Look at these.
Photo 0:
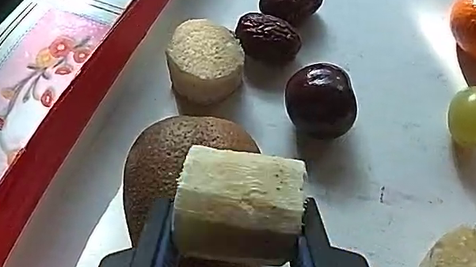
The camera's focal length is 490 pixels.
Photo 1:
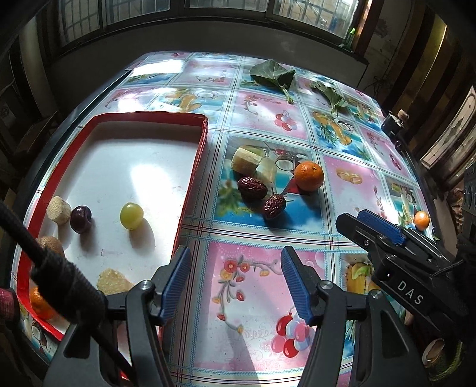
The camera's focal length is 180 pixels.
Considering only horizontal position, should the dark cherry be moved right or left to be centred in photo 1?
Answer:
right
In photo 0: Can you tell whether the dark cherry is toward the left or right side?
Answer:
right
